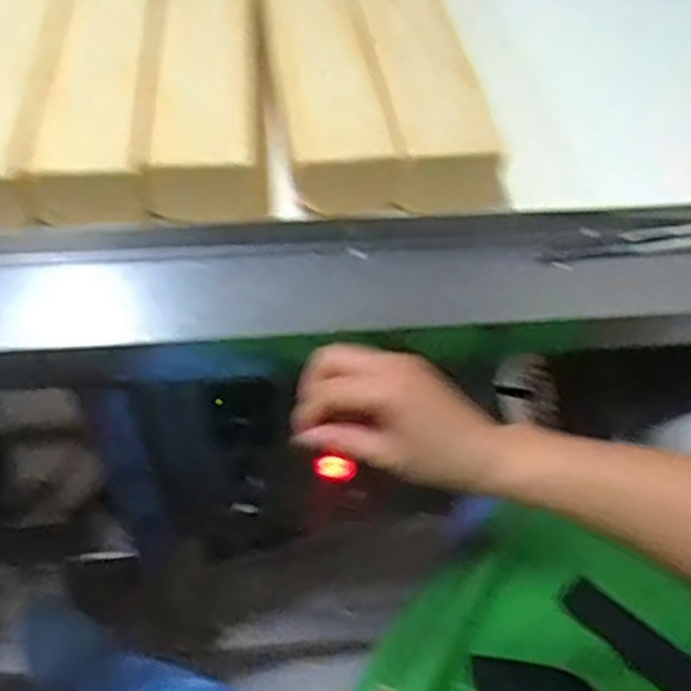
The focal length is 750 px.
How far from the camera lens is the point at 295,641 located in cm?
104.5

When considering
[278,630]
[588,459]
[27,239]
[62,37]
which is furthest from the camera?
[278,630]

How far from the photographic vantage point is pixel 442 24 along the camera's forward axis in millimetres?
611

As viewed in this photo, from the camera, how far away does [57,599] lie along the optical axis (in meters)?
0.917

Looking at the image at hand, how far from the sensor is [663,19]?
0.871 meters

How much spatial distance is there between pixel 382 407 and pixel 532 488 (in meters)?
0.097

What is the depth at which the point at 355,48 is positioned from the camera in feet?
1.965

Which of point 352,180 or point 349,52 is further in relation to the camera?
point 349,52

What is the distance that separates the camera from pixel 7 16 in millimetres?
596

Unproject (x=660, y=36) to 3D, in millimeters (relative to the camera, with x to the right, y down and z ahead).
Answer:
(384, -377, 907)

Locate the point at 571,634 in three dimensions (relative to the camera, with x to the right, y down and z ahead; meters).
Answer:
(0.168, 0.214, 0.571)

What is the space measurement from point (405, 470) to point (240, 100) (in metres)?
0.306

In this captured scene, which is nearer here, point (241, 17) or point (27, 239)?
point (27, 239)

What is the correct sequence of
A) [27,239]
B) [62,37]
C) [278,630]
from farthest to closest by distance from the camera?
[278,630], [62,37], [27,239]

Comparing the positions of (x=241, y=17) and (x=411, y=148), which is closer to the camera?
(x=411, y=148)

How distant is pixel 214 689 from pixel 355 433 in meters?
0.372

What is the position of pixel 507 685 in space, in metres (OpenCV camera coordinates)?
(0.115, 0.241, 0.550)

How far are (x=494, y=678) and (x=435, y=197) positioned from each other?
1.160 ft

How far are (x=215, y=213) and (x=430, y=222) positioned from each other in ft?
0.505

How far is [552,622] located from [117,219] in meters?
0.443

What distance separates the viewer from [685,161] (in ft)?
3.776

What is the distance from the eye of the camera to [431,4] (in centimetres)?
63.3

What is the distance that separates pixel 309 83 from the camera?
1.910 ft
